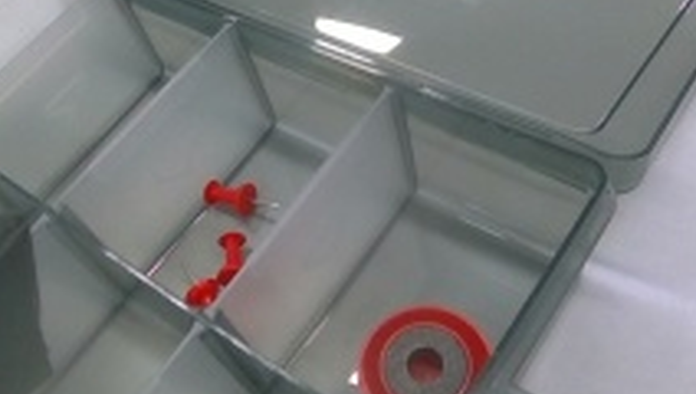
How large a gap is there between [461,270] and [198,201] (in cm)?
7.3

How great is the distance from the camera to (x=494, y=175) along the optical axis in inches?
7.27

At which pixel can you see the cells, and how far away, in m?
(382, 293), 0.173 m

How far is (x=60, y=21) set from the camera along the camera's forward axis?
0.192m

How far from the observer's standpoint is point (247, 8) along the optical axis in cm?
23.4

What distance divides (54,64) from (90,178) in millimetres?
55

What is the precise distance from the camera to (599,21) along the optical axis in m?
0.205

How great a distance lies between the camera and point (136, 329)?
180mm

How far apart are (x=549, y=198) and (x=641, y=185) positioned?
22mm

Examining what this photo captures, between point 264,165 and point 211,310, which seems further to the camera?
point 264,165

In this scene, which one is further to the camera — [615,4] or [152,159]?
[615,4]

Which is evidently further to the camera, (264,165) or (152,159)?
(264,165)

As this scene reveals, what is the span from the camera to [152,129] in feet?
0.553

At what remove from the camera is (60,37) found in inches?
7.63

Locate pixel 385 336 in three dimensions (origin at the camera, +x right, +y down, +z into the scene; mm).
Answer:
(8, 31, 162)

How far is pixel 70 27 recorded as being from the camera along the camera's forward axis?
19.5 centimetres

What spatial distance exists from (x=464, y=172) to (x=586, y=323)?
49 millimetres

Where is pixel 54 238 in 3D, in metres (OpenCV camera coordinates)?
(-0.066, 0.009, 0.157)
